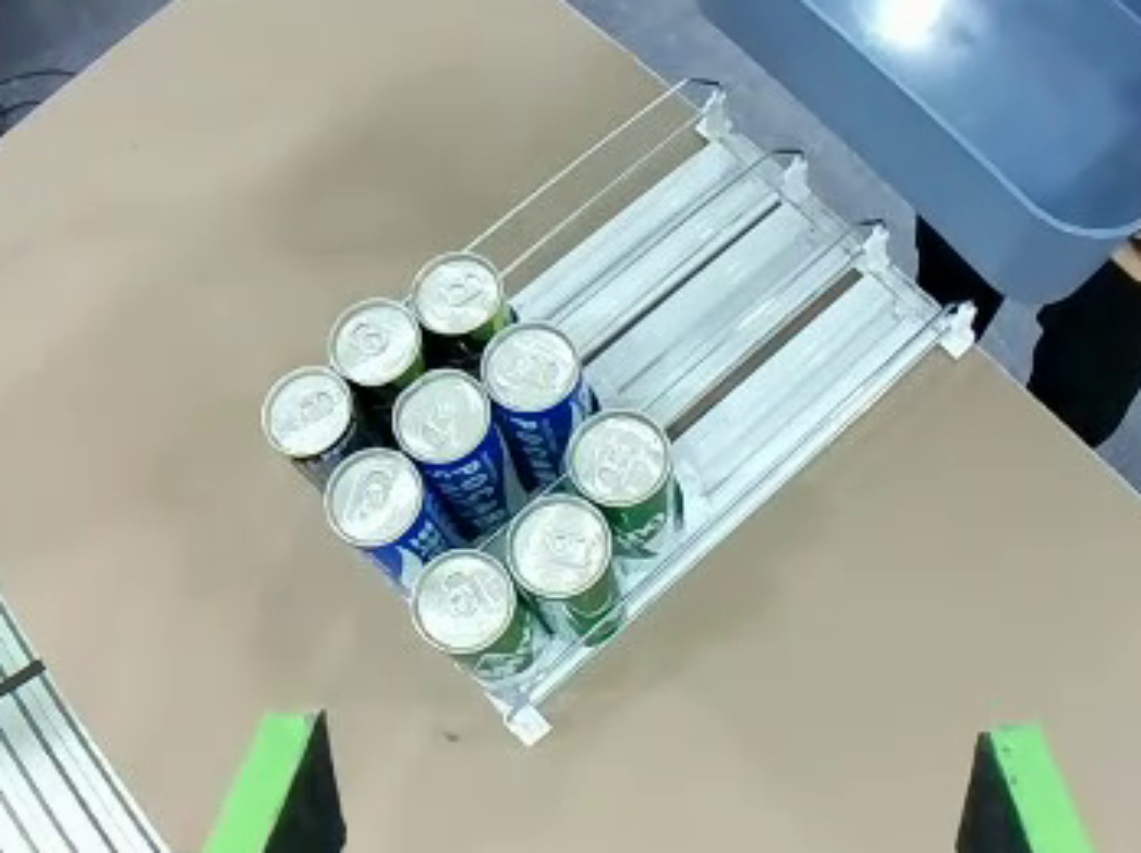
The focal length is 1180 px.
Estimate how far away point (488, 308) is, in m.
0.637
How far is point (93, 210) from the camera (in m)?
0.835
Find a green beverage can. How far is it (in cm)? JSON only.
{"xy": [622, 472], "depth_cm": 57.9}
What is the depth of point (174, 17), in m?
0.900
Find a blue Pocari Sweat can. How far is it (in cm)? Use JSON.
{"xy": [442, 410], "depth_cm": 59.6}
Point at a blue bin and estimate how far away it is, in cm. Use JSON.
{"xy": [995, 1], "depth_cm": 59.0}
